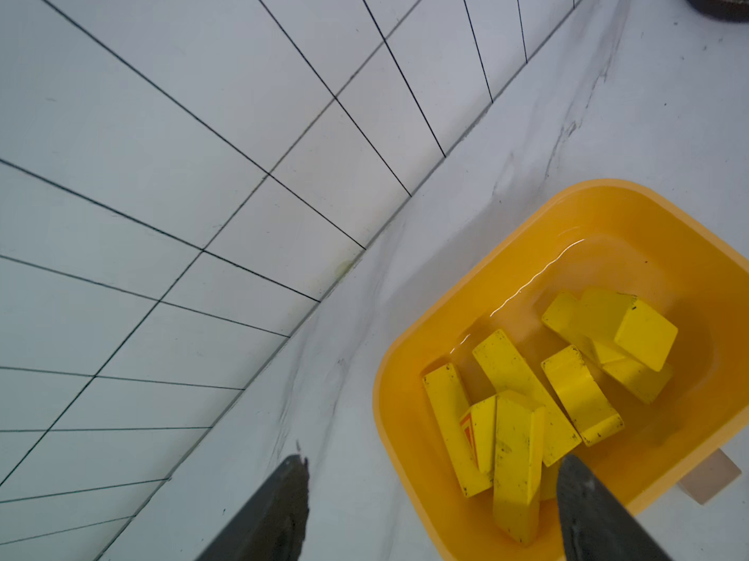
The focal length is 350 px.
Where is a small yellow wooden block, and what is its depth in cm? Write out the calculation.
Location: (519, 412)
Opposite edges: (515, 539), (522, 396)
Span in the image = √((522 - 515)² + (539 - 396)²) = 143 px
Real span ≈ 9.2 cm
Depth = focal length · real span / span in the image = 350 · 9.2 / 143 = 22.5 cm
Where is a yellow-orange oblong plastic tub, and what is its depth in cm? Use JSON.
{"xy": [610, 235], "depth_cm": 29.0}
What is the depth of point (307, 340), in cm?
37.0
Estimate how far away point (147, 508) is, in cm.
38.2
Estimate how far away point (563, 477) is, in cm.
8.7
